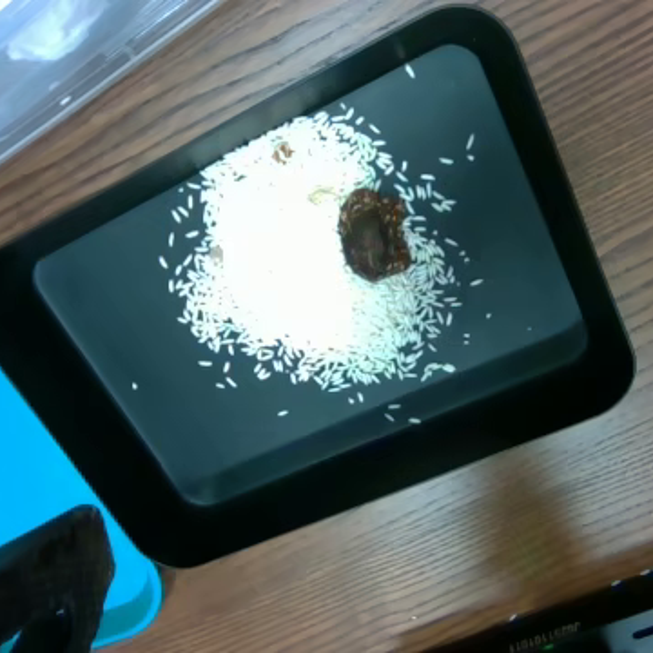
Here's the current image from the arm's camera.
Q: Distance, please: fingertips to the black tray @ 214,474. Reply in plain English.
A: Looks like 0.272 meters.
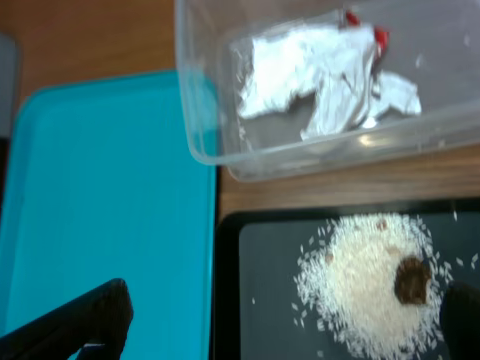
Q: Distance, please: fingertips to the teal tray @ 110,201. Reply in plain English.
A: Looks like 0.380 meters.
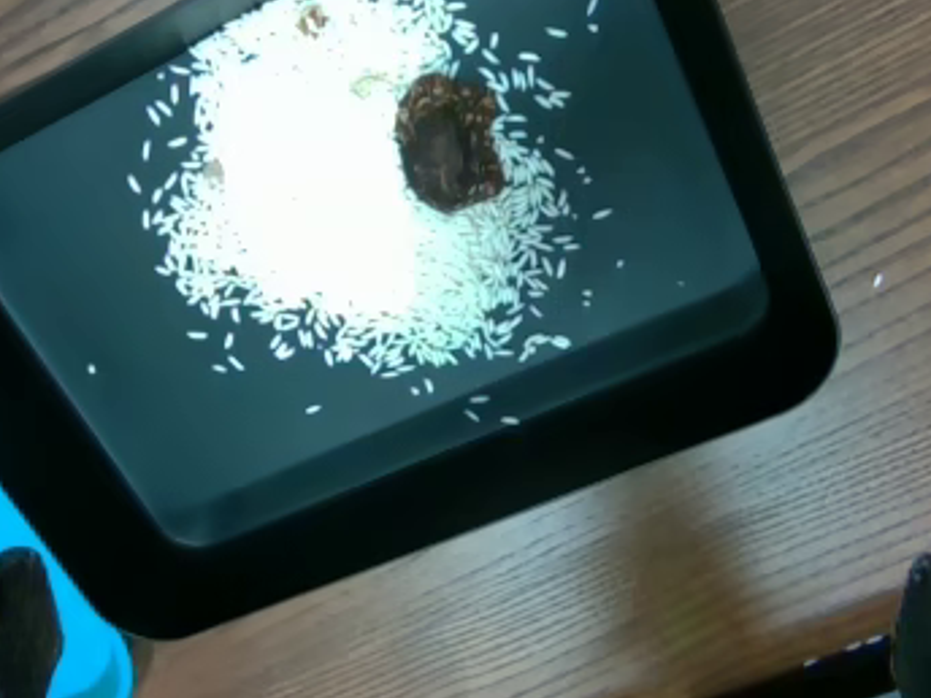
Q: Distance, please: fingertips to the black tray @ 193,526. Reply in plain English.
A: Looks like 0.282 meters.
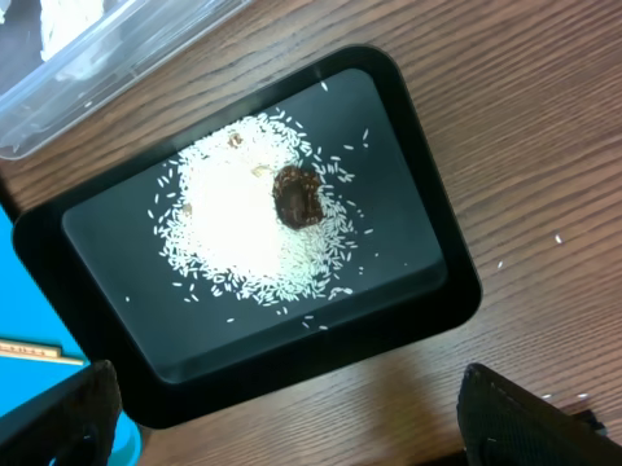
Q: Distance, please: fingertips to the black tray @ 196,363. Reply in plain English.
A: Looks like 0.271 meters.
